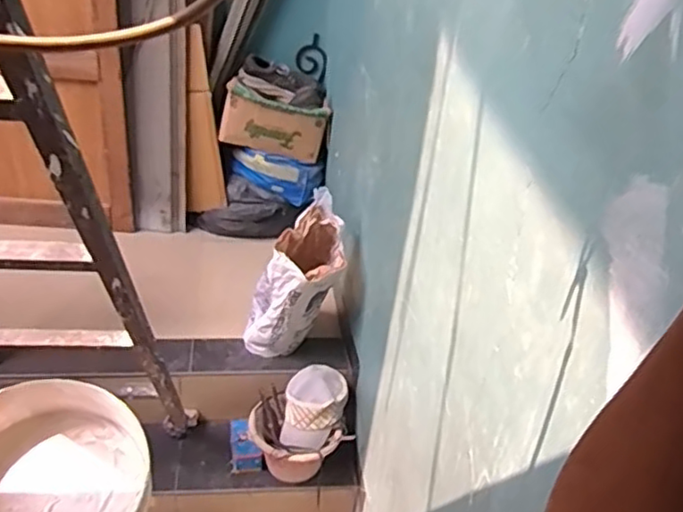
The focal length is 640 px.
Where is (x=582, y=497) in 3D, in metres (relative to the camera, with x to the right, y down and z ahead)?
(0.115, 0.115, 0.297)

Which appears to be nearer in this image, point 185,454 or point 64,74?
point 185,454

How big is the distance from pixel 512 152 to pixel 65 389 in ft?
1.97

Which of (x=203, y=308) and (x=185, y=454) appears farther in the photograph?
(x=203, y=308)

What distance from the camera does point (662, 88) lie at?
0.54 meters

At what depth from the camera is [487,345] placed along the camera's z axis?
900mm

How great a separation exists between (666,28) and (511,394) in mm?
468

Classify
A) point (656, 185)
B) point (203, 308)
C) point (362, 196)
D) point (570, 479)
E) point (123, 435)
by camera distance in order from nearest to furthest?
point (570, 479) < point (656, 185) < point (123, 435) < point (362, 196) < point (203, 308)

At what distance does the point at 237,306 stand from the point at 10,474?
6.627 ft

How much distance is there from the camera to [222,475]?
1815mm

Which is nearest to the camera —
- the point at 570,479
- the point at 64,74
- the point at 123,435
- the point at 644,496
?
the point at 644,496

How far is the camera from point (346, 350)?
202.0 cm

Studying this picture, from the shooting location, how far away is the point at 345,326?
202.8 centimetres

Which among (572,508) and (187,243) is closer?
(572,508)

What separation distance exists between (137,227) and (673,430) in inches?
97.63

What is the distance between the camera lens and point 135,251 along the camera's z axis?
258.1 centimetres

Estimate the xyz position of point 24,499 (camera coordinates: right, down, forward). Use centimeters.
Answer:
(-28.5, 22.0, 56.2)

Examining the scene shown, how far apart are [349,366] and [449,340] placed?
946mm

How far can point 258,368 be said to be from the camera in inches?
77.25

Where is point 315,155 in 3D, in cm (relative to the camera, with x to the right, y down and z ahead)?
(-9.9, -38.1, 247.4)

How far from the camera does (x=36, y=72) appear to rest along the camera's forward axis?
0.68 meters

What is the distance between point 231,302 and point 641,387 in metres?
2.37

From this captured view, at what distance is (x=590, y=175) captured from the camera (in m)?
0.65
